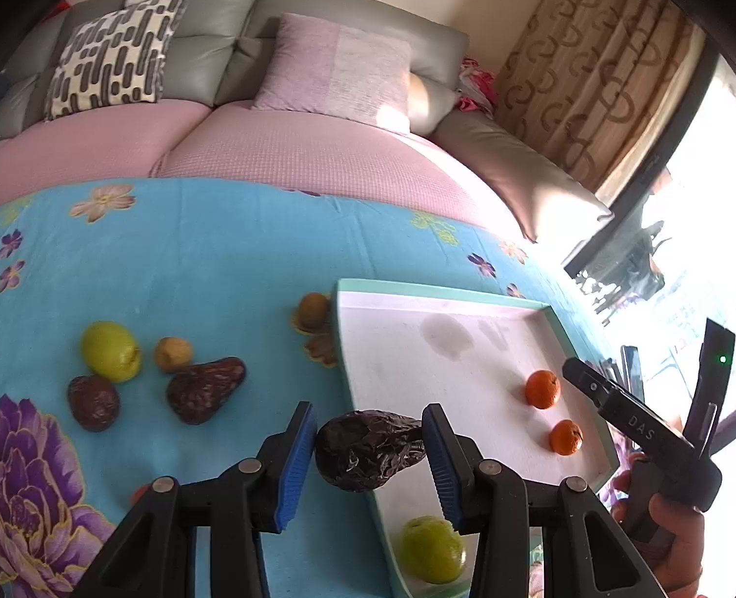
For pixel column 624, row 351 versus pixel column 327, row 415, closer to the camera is pixel column 327, row 415.
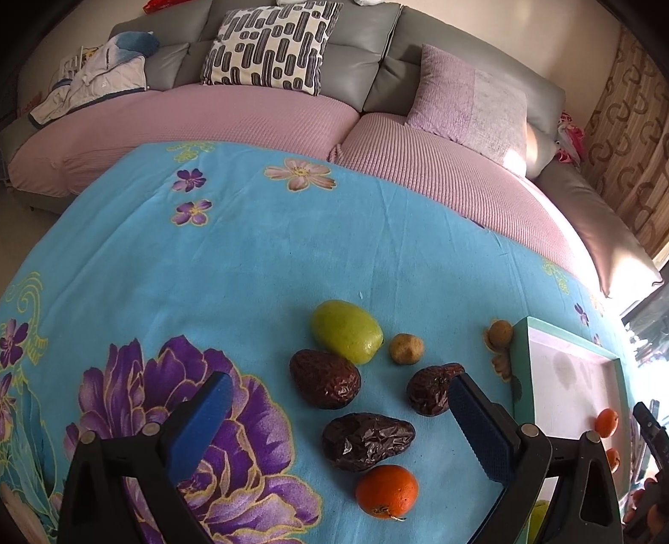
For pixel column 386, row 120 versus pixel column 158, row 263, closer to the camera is pixel column 158, row 263.
